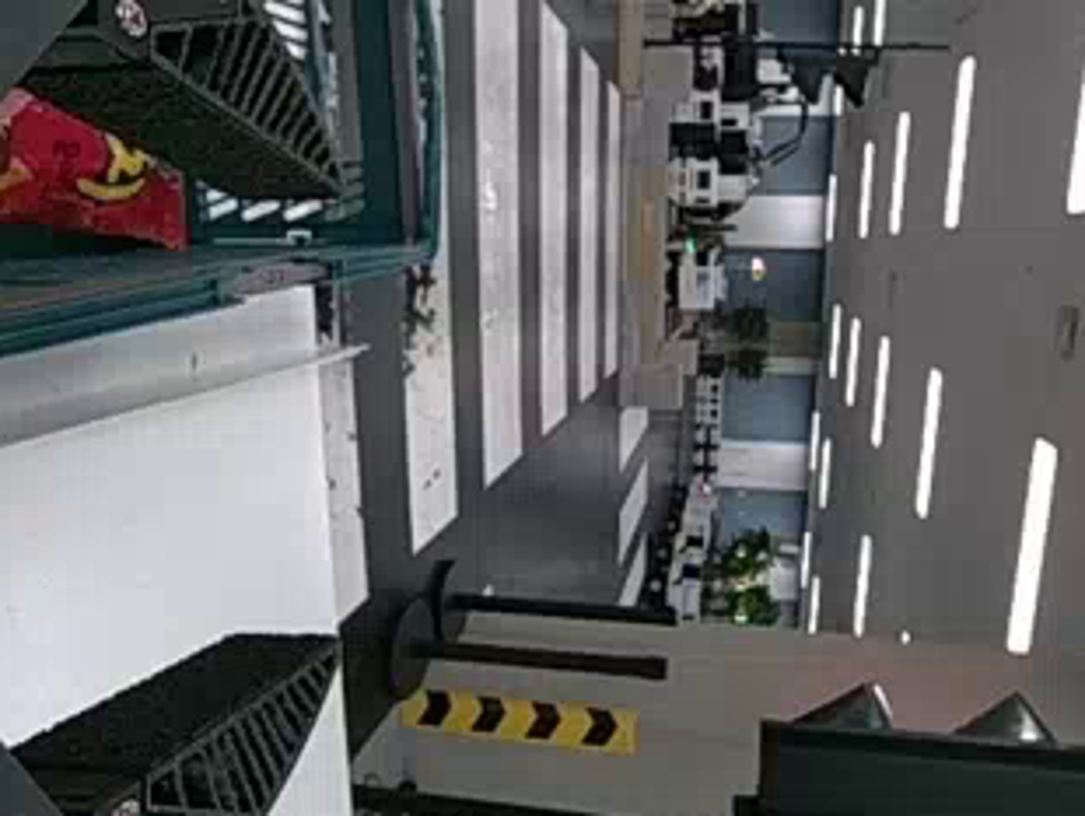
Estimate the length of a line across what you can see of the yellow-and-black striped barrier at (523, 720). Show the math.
True span ≈ 78.7 cm
Edges: (404, 706), (636, 734)
Span in the image = √((636 - 404)² + (734 - 706)²) = 234 px
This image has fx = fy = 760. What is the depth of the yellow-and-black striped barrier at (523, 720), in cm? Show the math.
Depth = focal length × true span / span in the image = 760 × 78.7 / 234 = 255.6 cm
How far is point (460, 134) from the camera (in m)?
2.81
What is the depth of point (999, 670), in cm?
281.5
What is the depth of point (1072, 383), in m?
3.67
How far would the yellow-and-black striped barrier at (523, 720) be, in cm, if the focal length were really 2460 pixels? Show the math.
Depth = focal length × true span / span in the image = 2460 × 78.7 / 234 = 827.4 cm
